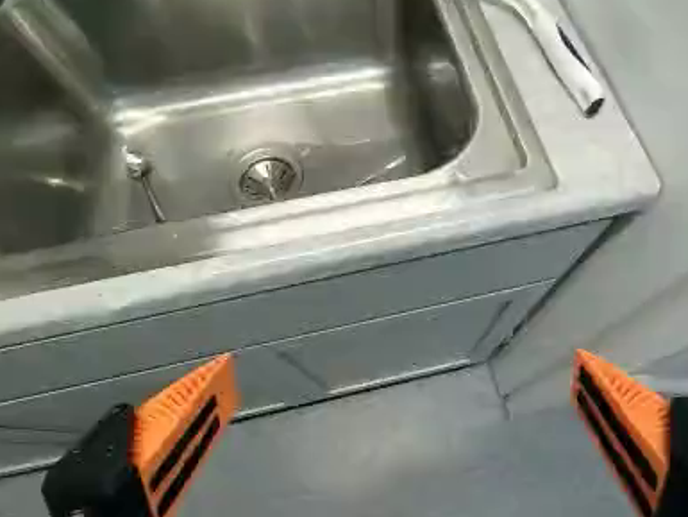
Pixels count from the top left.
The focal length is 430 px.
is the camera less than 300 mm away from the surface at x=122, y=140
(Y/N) N
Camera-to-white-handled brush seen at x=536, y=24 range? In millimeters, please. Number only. 430
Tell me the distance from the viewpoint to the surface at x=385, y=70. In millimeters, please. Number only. 704
